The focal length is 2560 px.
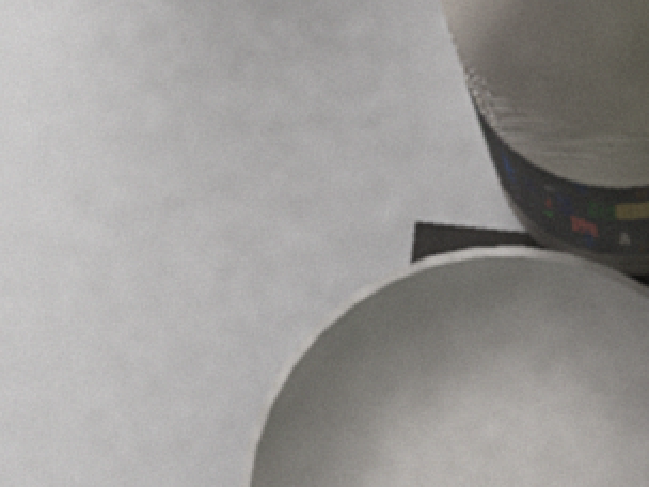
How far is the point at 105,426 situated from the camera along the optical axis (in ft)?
2.797

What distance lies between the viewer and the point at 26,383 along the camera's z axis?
0.858 m

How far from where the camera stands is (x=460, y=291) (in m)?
0.823

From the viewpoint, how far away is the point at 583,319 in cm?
82.1

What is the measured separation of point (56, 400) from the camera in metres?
0.856

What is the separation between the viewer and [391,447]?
83.4 cm
